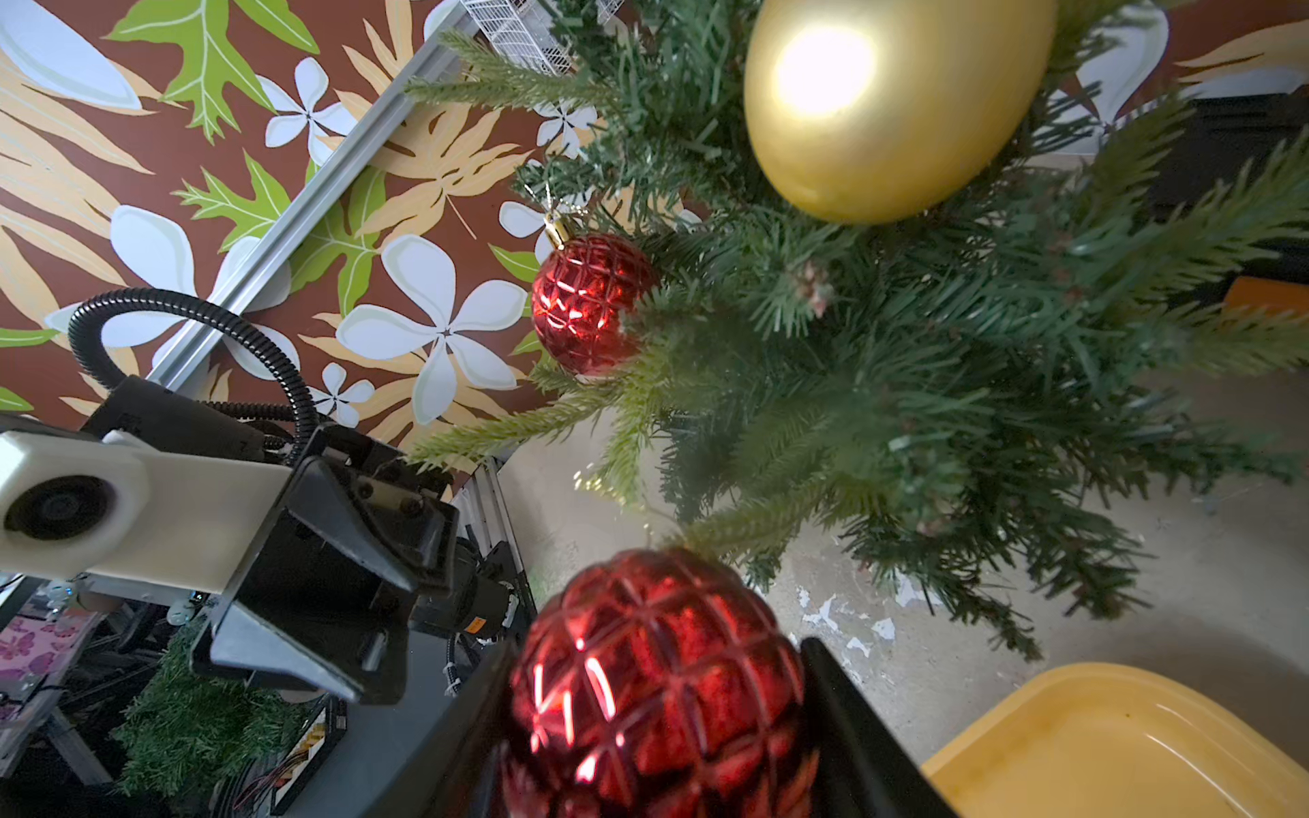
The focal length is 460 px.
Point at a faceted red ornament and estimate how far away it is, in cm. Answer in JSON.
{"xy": [656, 683], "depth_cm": 6.6}
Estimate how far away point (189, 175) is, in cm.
50.5
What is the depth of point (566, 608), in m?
0.078
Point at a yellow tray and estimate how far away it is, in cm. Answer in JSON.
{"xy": [1102, 742], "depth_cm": 24.5}
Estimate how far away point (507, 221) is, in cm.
68.1
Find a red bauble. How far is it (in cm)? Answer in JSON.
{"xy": [597, 274], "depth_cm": 17.4}
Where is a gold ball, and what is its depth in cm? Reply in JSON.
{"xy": [888, 89], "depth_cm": 8.4}
